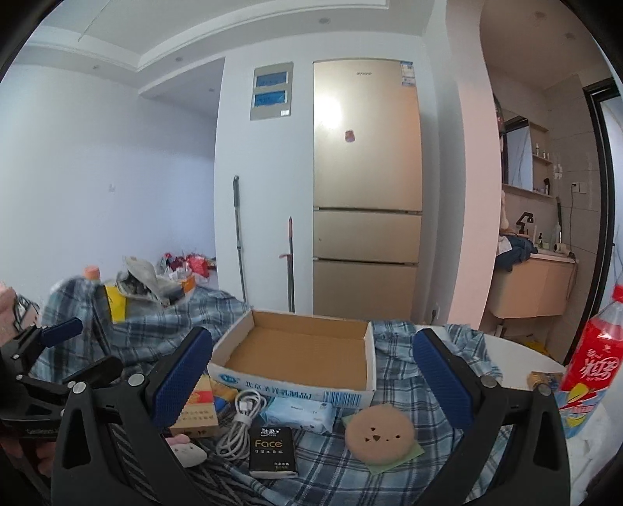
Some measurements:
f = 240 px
From the viewpoint of this photo, the rumpled blue plaid cloth at (444,444) is 18 centimeters away.
From where the picture was taken, the pale blue tissue pack at (300,413) is about 24 centimeters away.
The nearer to the camera, of the point at (159,272) and the open cardboard box at (300,359), is the open cardboard box at (300,359).
Between the round tan plush cushion at (379,433) and the tall gold refrigerator at (366,194), the nearer to the camera turns out to be the round tan plush cushion.
The distance from the camera to the point at (311,80) is 141 centimeters.
